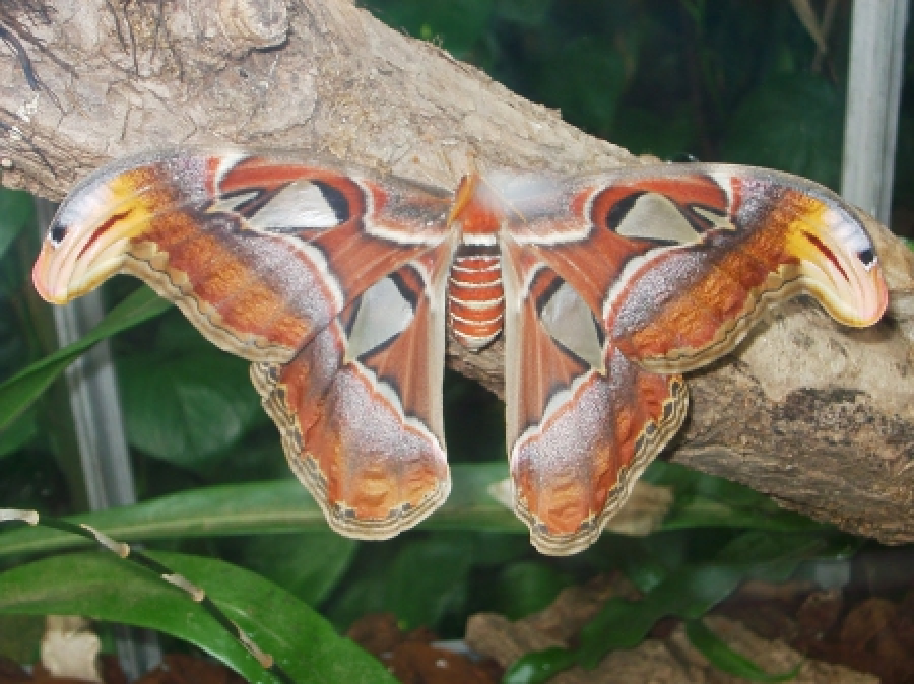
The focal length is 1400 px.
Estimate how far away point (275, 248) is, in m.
0.367
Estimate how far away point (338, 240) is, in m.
0.370
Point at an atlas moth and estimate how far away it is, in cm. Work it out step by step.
Pixel: (474, 283)
Opposite edges: (35, 283), (876, 319)
Span in pixels = sqrt((876 - 35)**2 + (319 - 283)**2) = 842 px
Real span ~ 22.5 cm
Distance = focal length * real span / span in pixels = 1400 * 22.5 / 842 = 37.4 cm
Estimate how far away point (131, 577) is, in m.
0.475
